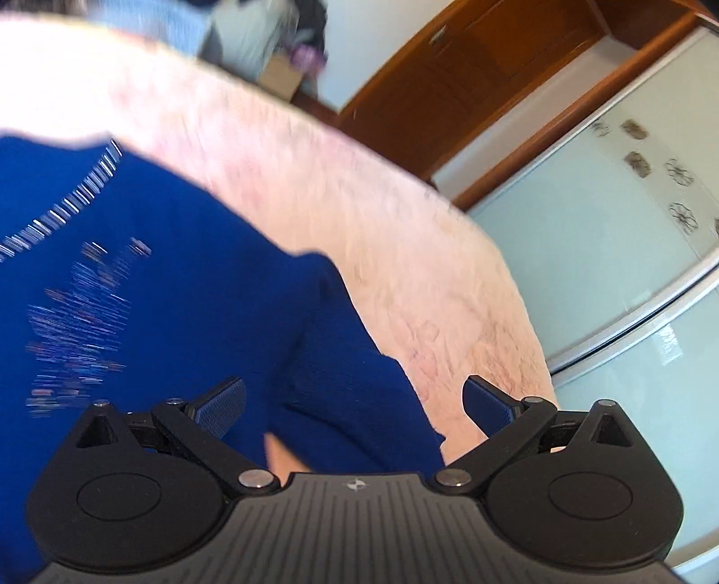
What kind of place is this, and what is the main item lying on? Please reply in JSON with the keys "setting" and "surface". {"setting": "indoor room", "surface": "pale pink and cream patterned surface"}
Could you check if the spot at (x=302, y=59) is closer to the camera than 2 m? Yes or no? Yes.
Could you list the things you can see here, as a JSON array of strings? ["blue garment with embroidery", "pale pink patterned surface", "black two-fingered gripper", "brown wooden door", "frosted glass panels with small square and flower designs", "blurry items in the background"]
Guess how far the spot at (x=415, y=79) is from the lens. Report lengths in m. 1.817 m.
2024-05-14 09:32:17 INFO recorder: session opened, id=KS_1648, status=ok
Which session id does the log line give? KS_1648
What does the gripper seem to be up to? It seems to be handling or folding a piece of clothing that is laid out flat.
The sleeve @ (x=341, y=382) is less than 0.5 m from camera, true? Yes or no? Yes.
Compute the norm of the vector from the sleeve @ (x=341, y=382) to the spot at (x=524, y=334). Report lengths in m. 0.486 m.
